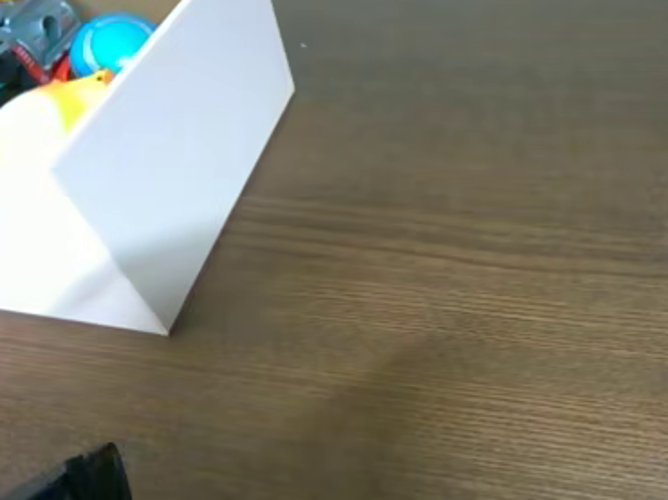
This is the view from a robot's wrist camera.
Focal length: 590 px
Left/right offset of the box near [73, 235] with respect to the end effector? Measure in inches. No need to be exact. Left 5 in
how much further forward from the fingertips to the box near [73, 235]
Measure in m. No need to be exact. 0.13 m
